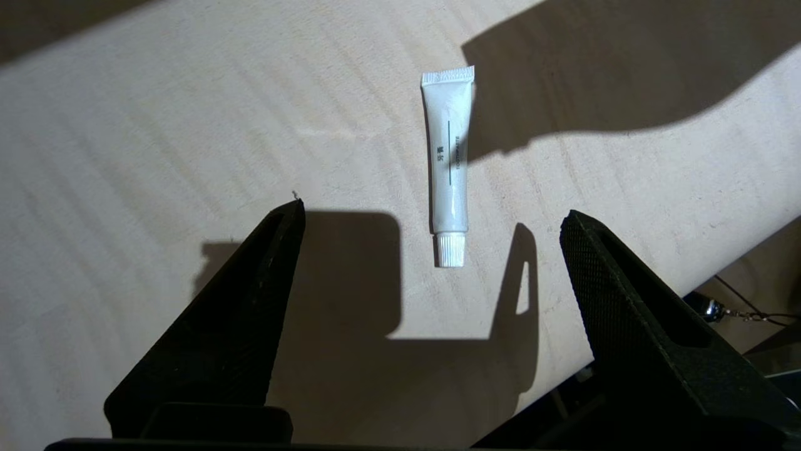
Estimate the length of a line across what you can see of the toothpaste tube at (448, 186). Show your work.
Physical span ≈ 7.1 cm
Endpoints: (448, 70), (448, 267)
Apparent span = 267 - 70 = 197 px
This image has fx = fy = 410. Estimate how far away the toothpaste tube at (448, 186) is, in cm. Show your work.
Depth = focal length × physical span / apparent span = 410 × 7.1 / 197 = 14.8 cm
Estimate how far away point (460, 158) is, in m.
0.147
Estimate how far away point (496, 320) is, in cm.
14.9
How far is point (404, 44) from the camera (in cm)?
14.6
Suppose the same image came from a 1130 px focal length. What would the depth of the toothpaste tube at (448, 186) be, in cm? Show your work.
Depth = focal length × physical span / apparent span = 1130 × 7.1 / 197 = 40.7 cm
